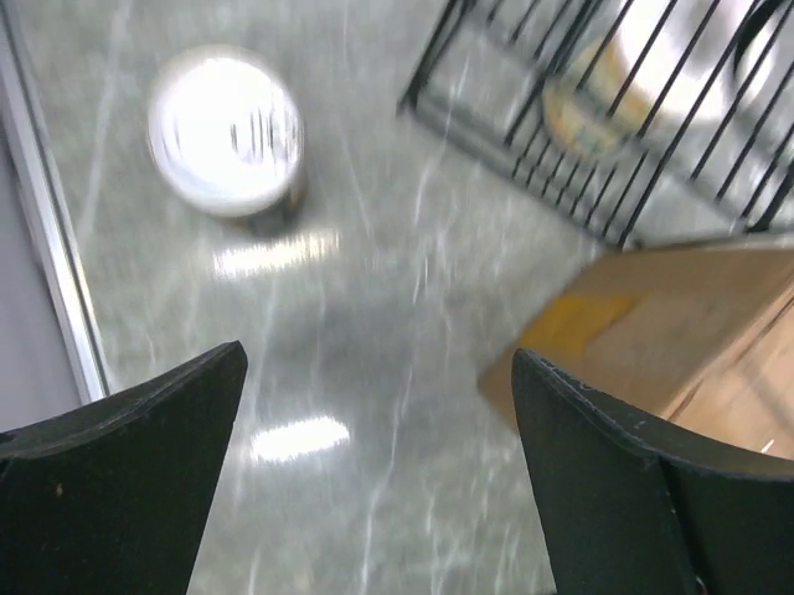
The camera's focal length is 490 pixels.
Operator: The yellow label seen at (566, 327) right of the gripper?
Robot: yes
Operator: How far ahead of the fingertips is the yellow label seen at (566, 327), measured along the gripper's pointing direction? No need to be exact. Tell me briefly.
Robot: Around 4in forward.
